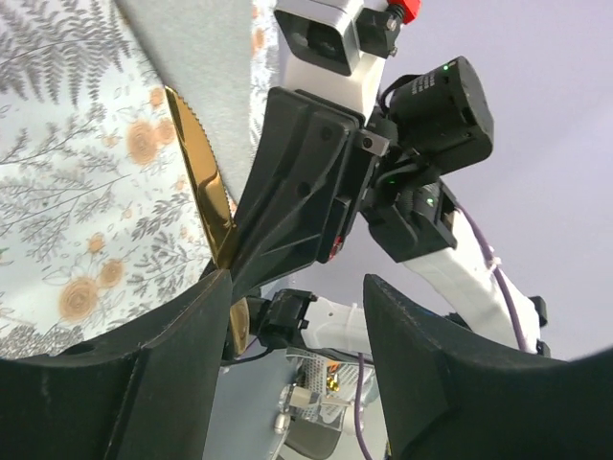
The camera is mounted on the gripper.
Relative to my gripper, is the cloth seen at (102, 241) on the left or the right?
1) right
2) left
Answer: 2
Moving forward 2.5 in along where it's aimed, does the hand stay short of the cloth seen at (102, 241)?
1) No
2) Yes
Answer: 2
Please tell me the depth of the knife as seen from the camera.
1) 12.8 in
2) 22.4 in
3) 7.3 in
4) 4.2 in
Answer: 3
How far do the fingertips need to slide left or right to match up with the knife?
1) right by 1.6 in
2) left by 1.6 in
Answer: 2
